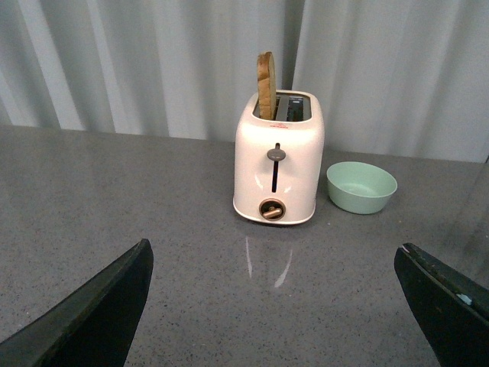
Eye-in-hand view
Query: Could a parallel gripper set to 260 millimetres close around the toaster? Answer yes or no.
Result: yes
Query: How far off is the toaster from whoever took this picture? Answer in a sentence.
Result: The camera's distance to the toaster comes out to 387 millimetres.
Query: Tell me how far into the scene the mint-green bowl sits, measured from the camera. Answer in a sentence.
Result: Measured from the camera, the mint-green bowl is 579 millimetres away.
